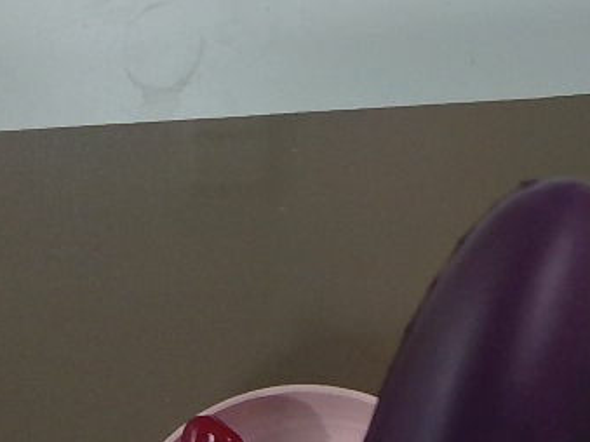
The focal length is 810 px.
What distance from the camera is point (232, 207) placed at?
0.393 metres

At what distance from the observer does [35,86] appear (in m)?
0.564

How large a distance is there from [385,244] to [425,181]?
33 millimetres

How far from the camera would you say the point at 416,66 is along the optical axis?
0.462m

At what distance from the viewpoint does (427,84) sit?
45.9 centimetres

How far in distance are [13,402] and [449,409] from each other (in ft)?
1.157

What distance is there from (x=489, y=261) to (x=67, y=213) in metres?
0.329

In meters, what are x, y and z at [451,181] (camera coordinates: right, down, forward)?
(0.069, -0.017, 0.353)

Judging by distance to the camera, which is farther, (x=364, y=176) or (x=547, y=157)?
(x=364, y=176)

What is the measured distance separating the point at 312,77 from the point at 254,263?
0.490 feet

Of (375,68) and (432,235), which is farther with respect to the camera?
(375,68)

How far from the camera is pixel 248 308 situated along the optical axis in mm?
386

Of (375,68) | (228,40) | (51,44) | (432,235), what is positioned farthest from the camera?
(51,44)

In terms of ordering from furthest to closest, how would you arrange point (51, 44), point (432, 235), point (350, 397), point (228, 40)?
point (51, 44)
point (228, 40)
point (432, 235)
point (350, 397)

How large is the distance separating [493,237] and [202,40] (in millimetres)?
409

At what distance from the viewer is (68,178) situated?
1.408ft

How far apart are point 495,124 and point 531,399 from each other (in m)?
0.240

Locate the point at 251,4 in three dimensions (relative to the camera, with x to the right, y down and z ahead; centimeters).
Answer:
(-2.7, -13.7, 50.7)

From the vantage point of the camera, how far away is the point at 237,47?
1.668 feet

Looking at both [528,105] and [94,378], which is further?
[94,378]

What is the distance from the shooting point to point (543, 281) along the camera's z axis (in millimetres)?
128

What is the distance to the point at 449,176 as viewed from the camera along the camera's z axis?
0.353 meters

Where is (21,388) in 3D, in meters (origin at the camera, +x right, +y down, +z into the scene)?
(-0.136, 0.084, 0.430)
